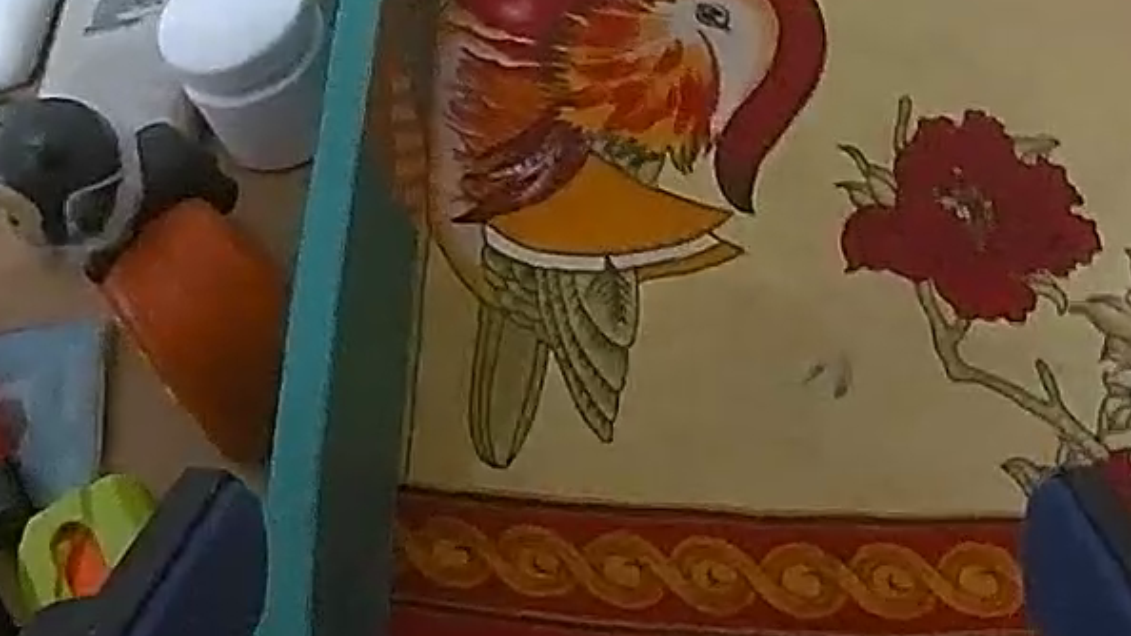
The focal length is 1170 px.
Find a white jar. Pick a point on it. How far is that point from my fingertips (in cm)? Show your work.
Where the fingertips would meet: at (650, 478), depth ≈ 12.9 cm
White jar: at (237, 29), depth ≈ 26.3 cm
Ahead = object depth − fingertip depth = 26.3 − 12.9 = 13.4 cm
Right of the fingertips ≈ -9.7 cm
Down from the fingertips ≈ -6.7 cm
Straight-line distance = √(ahead² + right² + down²) = √(13.4² + (-9.7)² + (-6.7)²) = 17.8 cm
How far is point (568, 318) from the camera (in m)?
0.278
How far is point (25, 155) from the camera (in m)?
0.205
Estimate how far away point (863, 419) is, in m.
0.256
